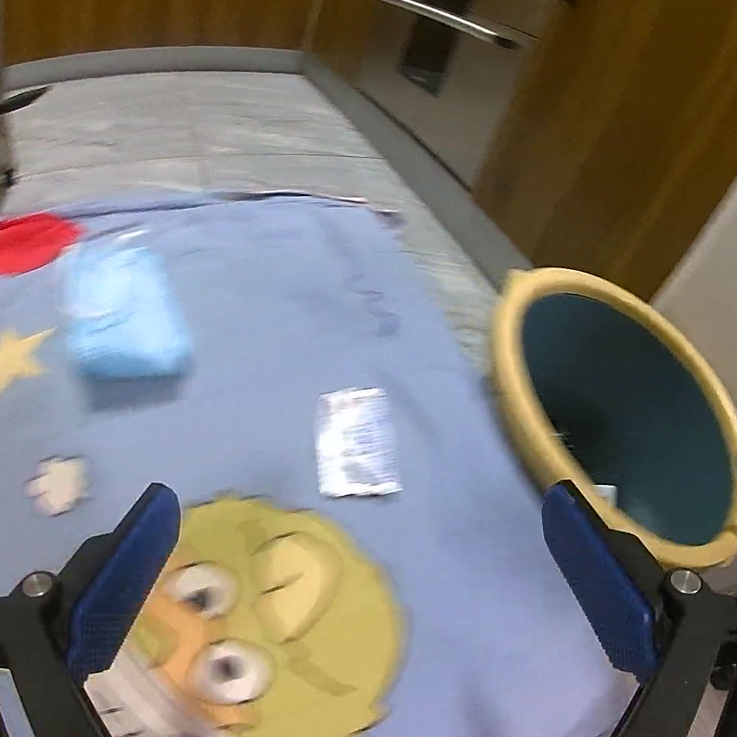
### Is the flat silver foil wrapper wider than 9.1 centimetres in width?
No.

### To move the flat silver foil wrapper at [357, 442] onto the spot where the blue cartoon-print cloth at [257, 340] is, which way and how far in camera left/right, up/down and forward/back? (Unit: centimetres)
Left 5.7 centimetres, then up 5.2 centimetres, then forward 3.2 centimetres.

